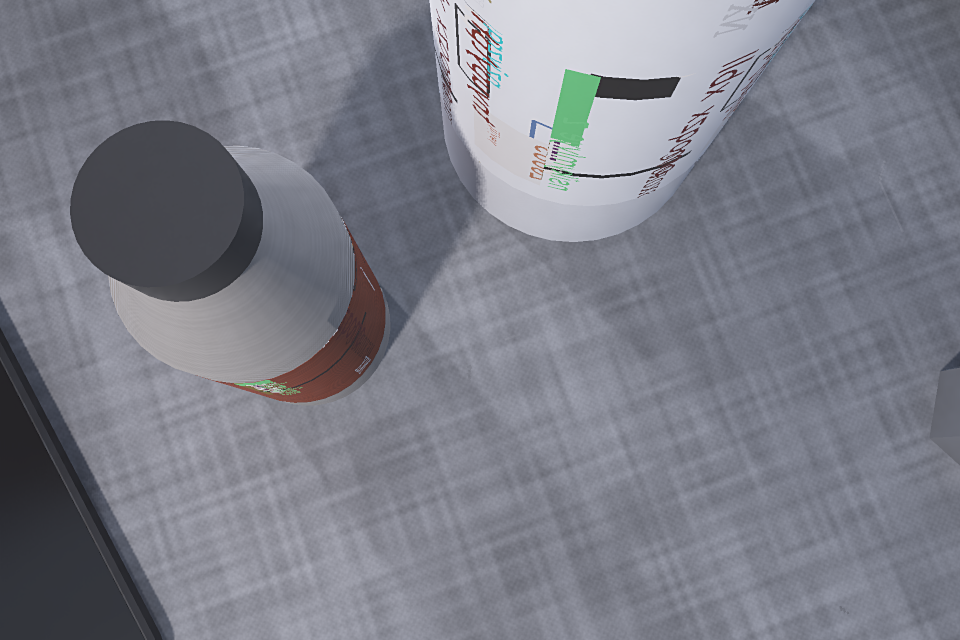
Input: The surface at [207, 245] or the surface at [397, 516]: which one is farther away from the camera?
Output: The surface at [397, 516]
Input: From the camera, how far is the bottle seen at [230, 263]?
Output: Roughly 14.6 centimeters
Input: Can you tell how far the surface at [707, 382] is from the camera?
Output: Roughly 27.0 centimeters
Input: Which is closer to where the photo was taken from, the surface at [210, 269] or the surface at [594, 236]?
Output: The surface at [210, 269]
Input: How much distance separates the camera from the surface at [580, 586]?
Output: Roughly 25.9 centimeters
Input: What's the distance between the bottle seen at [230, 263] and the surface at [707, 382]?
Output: Roughly 17.4 centimeters
